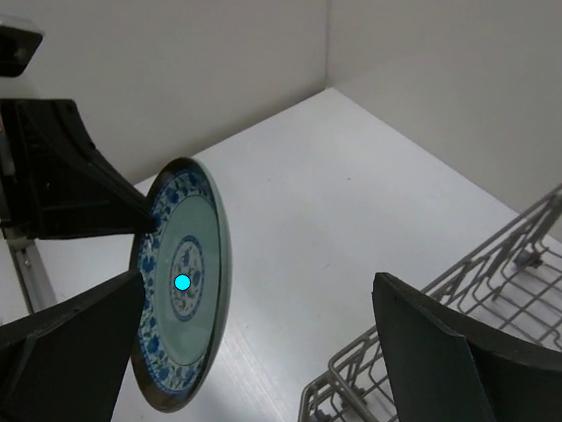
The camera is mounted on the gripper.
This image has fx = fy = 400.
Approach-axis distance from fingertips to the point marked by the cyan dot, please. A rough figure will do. It's 0.06 m.
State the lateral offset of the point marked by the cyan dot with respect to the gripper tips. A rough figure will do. 0.05 m to the left or so.
